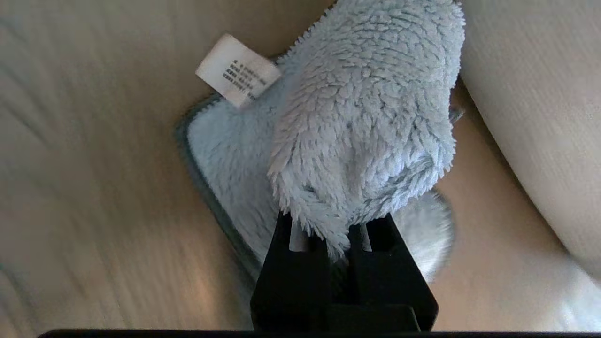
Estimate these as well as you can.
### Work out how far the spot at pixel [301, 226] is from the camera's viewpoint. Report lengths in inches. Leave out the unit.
3.7

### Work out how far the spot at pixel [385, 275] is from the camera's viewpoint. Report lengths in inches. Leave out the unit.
3.1

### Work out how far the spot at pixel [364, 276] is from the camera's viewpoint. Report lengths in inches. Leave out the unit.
3.1

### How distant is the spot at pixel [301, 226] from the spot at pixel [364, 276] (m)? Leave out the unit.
0.024

